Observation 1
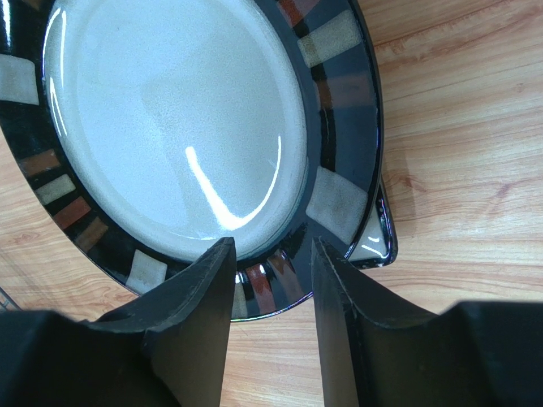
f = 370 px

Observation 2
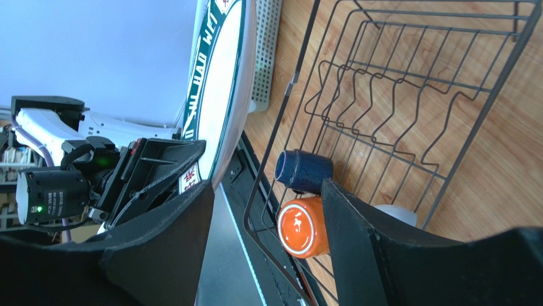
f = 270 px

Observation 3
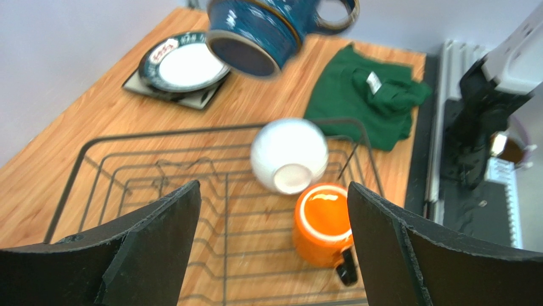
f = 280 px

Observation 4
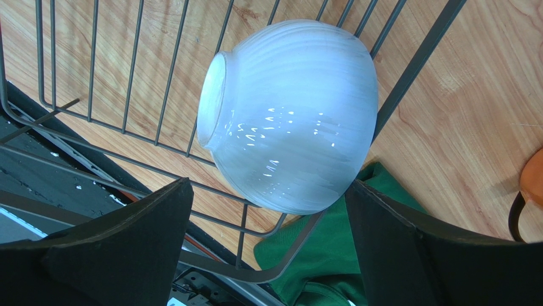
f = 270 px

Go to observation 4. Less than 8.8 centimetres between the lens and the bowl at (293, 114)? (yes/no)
no
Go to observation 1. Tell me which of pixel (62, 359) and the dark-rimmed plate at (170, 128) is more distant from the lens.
the dark-rimmed plate at (170, 128)
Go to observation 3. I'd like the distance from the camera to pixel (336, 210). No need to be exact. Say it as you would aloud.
thirty-three centimetres
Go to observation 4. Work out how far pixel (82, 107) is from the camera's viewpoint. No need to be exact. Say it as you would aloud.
twenty-six centimetres
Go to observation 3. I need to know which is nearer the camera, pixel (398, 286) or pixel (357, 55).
pixel (398, 286)
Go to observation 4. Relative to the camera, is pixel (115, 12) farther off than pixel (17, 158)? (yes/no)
no
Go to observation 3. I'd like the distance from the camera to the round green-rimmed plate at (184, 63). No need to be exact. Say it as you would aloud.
sixty-three centimetres
